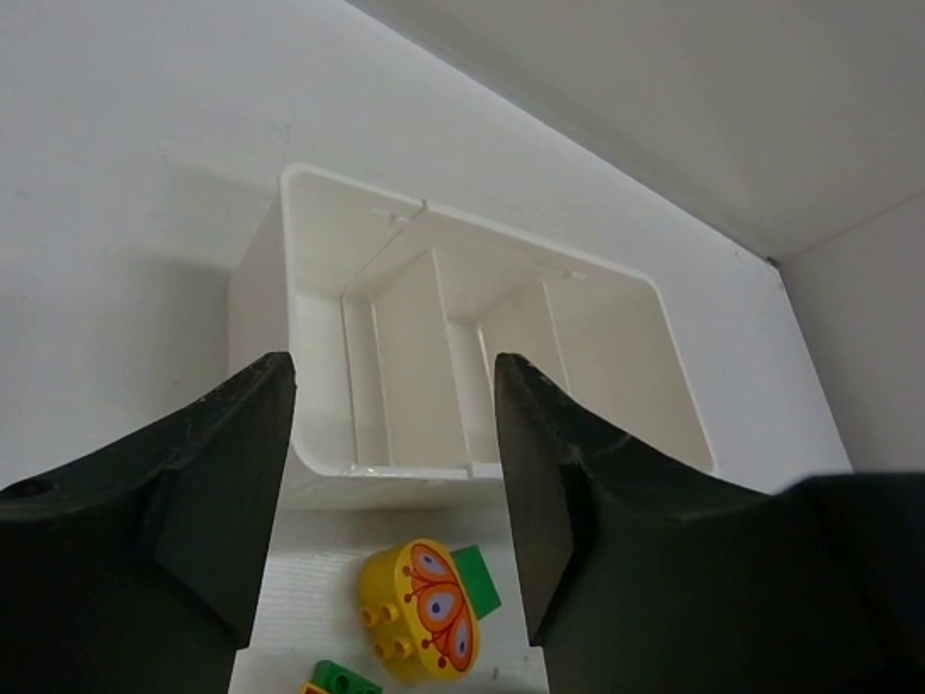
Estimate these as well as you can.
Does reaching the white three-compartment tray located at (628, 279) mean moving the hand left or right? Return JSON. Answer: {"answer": "right"}
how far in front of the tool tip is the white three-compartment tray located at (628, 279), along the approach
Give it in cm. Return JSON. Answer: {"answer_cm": 20.3}
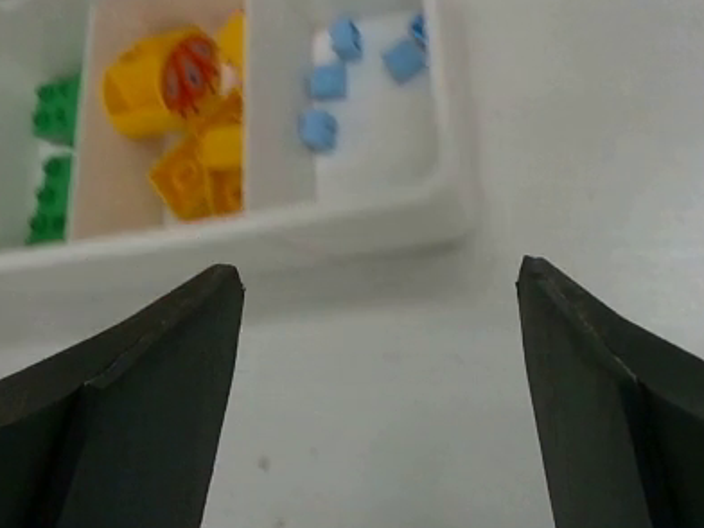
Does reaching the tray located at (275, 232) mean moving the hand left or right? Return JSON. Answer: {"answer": "left"}
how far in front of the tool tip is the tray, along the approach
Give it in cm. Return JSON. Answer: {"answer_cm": 6.6}
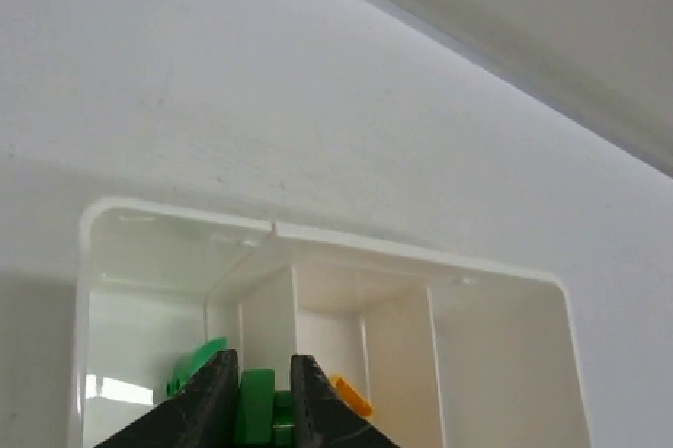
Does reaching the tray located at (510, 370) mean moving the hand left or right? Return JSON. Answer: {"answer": "right"}
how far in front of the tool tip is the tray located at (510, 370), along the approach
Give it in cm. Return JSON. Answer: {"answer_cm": 11.3}
